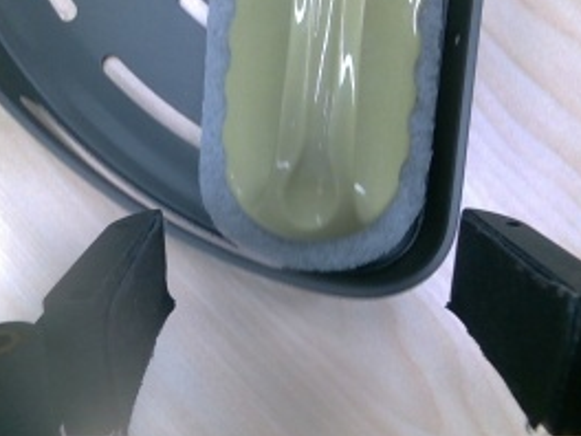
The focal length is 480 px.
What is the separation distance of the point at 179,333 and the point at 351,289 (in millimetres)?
84

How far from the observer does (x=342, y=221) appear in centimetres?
15.4

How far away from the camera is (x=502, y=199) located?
19.1cm

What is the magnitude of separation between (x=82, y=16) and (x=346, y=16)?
0.112m

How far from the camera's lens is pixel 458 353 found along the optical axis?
195 millimetres

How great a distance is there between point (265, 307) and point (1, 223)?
0.117 meters

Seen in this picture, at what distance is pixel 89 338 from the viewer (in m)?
0.067

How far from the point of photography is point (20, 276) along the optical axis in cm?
19.7

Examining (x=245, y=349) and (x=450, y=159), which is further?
(x=245, y=349)

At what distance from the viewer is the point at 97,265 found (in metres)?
0.078

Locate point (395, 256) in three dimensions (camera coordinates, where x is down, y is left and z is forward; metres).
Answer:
(0.014, -0.037, 0.171)

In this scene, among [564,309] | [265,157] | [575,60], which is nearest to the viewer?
[564,309]

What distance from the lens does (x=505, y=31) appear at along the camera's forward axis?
0.611ft

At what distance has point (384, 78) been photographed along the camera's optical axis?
0.490 ft

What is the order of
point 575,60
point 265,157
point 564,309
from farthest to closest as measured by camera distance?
point 575,60, point 265,157, point 564,309

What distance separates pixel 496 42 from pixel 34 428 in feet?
0.640

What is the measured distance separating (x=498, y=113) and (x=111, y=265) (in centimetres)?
16.4

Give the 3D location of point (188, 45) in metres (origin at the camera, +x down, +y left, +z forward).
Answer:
(-0.068, 0.041, 0.187)

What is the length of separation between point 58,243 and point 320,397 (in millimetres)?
126

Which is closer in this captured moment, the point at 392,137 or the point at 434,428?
the point at 392,137

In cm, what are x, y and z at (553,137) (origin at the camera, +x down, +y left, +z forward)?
(-3.1, -10.1, 18.9)

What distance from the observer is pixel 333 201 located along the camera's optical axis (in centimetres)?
15.2

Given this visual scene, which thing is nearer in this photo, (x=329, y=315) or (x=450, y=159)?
(x=450, y=159)
